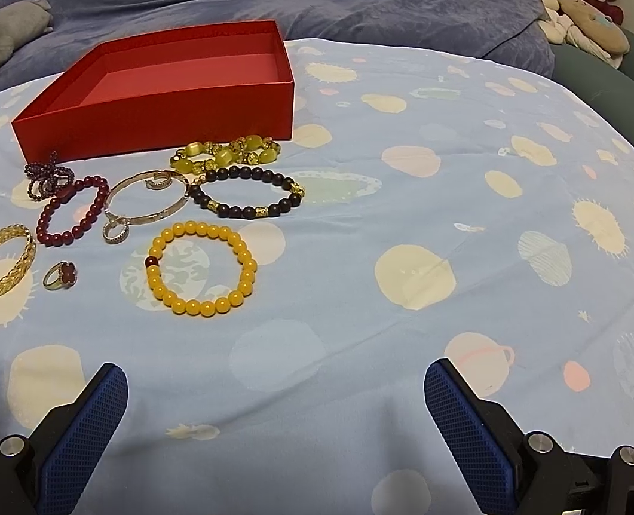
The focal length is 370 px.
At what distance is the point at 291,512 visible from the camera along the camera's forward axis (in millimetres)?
116

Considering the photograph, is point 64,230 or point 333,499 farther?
point 64,230

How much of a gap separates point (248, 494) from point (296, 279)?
4.26 inches

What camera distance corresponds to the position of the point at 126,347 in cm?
15.6

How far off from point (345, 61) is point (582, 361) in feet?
1.40

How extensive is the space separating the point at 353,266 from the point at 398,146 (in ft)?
0.45

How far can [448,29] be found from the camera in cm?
87.9

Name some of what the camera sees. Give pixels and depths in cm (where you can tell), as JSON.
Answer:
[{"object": "thin rose-gold bangle", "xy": [147, 207]}, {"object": "empty red box", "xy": [167, 91]}, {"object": "gold cuff", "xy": [4, 262], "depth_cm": 18.2}, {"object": "orange bead bracelet", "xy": [203, 268]}, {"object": "dark red bead bracelet", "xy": [73, 218]}, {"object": "ring", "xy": [62, 273]}]

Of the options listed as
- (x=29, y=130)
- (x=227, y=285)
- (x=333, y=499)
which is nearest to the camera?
(x=333, y=499)

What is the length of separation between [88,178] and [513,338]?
11.80 inches

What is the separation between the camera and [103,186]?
0.23m

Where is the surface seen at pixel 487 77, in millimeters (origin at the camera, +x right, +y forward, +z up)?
(256, 458, 262)

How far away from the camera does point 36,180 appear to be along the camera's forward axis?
23.5cm

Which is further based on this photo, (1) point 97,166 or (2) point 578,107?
(2) point 578,107

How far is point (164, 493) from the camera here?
0.11m

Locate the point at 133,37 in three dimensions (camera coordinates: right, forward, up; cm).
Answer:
(-23.1, 37.9, 29.3)

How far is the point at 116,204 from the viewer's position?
0.738 ft

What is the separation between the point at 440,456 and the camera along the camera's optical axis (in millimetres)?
133
